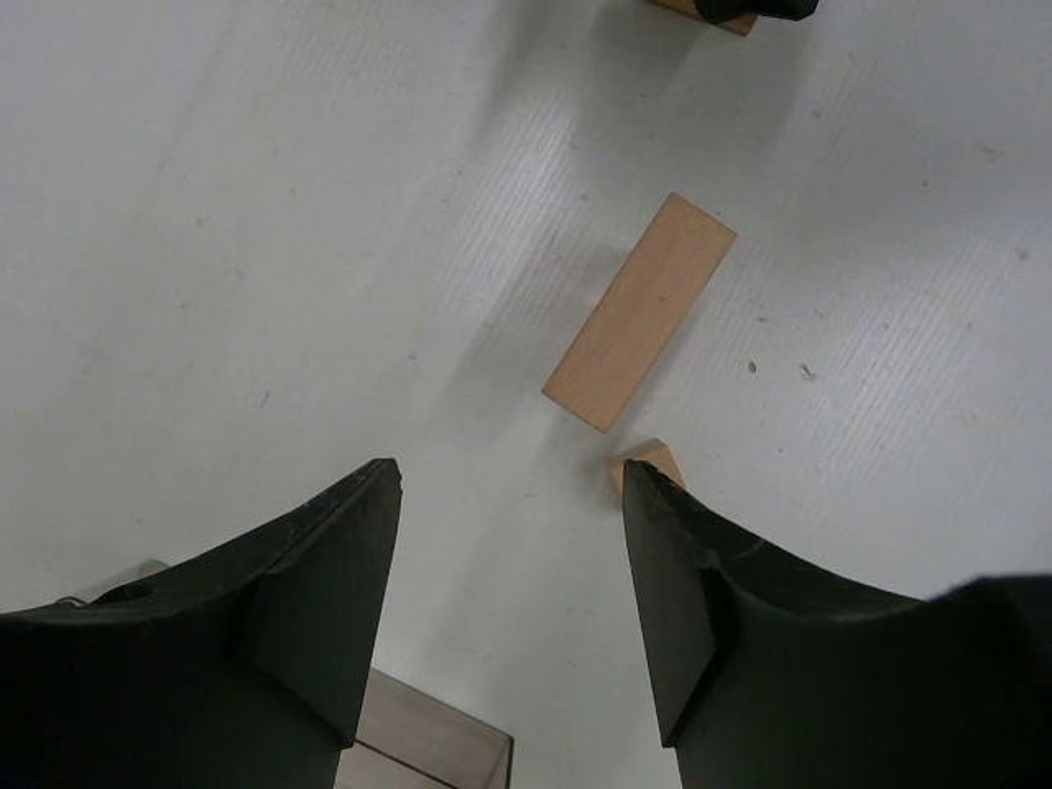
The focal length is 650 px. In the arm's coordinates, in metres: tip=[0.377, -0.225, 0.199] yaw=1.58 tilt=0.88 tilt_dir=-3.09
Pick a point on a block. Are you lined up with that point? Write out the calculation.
Block: at (663, 278)
Where the gripper would land if lowered vertically: (541, 431)
Error right in the picture ≈ 0.051 m
Error up in the picture ≈ 0.062 m
Picture right, in the arm's axes = (cos(yaw), sin(yaw)) = (cos(1.58), sin(1.58)) = (-0.009, 1.000)
Picture up, in the arm's axes = (-sin(yaw), cos(yaw)) = (-1.000, -0.009)
Move = error right · picture right + error up · picture up = 0.051 · (-0.009, 1.000) + 0.062 · (-1.000, -0.009) = (-0.062, 0.050) m
Goal = tip + move = (0.377, -0.225) + (-0.062, 0.050) = (0.315, -0.175) m
Length of the move = √((-0.062)² + 0.050²) = 0.080 m
Lined up (within 0.02 m)? 0.080 ≥ 0.02, so no
